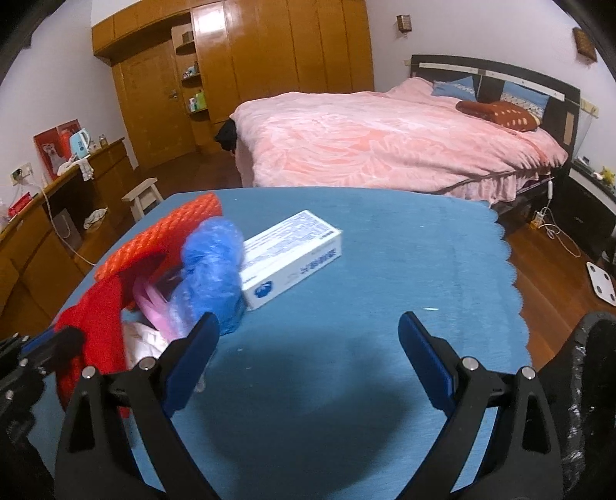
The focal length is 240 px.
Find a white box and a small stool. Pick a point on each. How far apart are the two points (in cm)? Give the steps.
White box: at (292, 254), depth: about 20.0 cm
Small stool: at (144, 196), depth: about 142.6 cm
Offset across the image: about 130.1 cm
Depth offset = 142.6 - 20.0 = 122.6 cm
Straight-line distance = sqrt(offset across the image^2 + depth offset^2) = sqrt(130.1^2 + 122.6^2) = 178.8 cm
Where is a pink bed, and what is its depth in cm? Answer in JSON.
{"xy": [384, 139], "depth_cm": 51.4}
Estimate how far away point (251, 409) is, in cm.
13.4
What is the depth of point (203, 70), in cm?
190.8
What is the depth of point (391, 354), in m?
0.155
